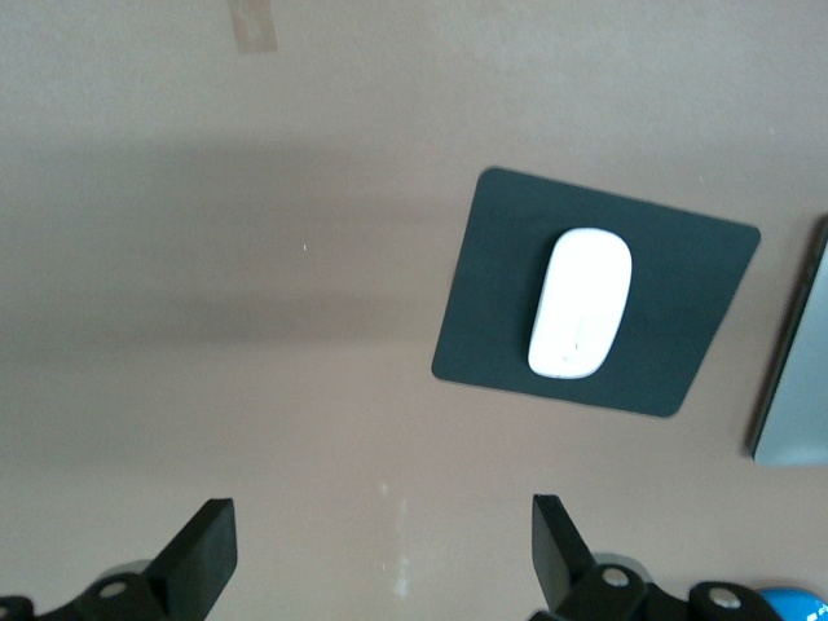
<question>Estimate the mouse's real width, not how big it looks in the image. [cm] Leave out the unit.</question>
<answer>6.1</answer>
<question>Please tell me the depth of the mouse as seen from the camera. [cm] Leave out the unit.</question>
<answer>34.7</answer>
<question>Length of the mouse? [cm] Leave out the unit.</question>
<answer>11.2</answer>
